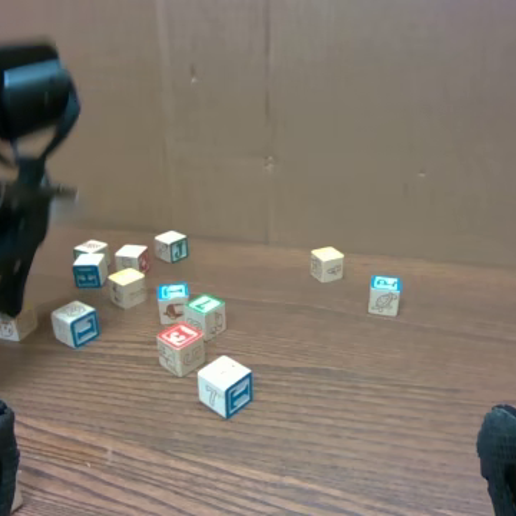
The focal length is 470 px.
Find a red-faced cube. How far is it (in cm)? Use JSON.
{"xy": [179, 344], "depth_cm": 39.1}
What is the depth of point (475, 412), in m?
0.36
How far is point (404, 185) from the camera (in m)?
0.57
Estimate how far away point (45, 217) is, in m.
0.40
